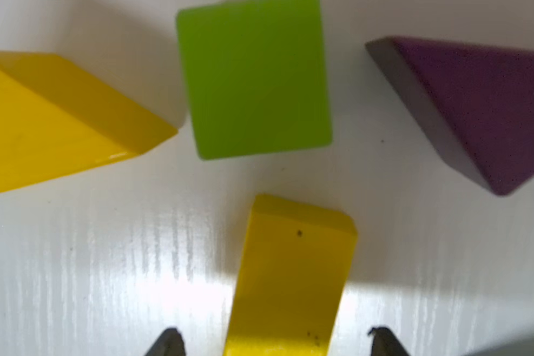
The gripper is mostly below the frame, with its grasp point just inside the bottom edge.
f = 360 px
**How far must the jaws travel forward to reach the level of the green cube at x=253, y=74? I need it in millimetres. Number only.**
16

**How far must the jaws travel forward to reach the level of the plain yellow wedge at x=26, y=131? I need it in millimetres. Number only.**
14

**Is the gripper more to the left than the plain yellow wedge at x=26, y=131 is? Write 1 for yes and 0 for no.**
0

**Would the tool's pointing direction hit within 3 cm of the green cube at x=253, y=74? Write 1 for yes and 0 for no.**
0

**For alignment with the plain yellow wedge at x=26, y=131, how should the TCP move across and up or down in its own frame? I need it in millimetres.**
58 to the left, 53 up

